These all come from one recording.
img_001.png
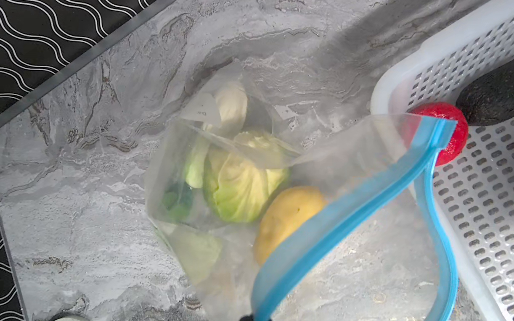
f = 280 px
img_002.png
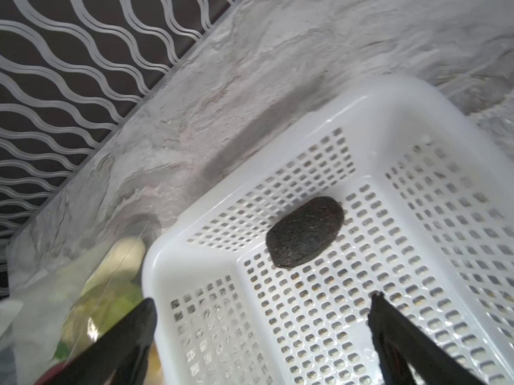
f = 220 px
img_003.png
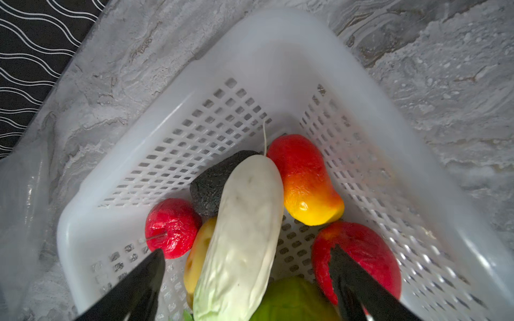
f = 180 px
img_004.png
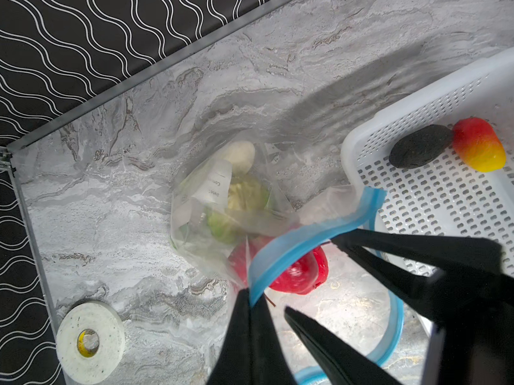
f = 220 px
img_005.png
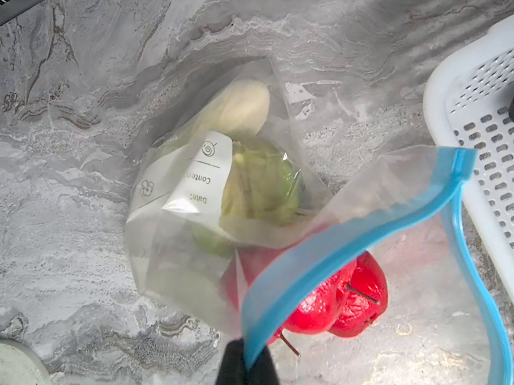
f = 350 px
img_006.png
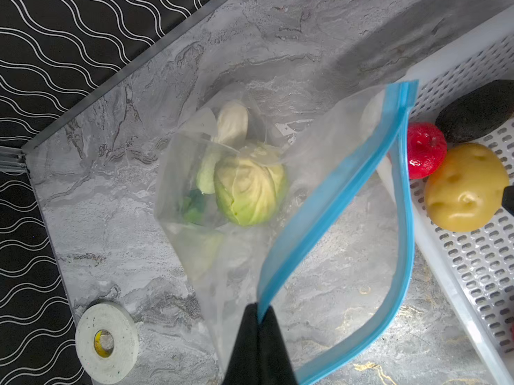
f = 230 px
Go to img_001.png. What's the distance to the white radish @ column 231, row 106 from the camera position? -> Approximately 33.9 centimetres.
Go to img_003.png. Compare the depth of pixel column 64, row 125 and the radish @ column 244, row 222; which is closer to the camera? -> The radish @ column 244, row 222.
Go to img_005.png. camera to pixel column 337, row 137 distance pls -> Approximately 34.4 centimetres.
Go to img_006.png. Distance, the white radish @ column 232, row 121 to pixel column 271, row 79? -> Approximately 9.5 centimetres.
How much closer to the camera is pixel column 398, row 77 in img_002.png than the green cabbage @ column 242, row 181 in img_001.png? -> 14.2 centimetres.
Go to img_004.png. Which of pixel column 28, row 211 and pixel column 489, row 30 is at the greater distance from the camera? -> Pixel column 28, row 211.
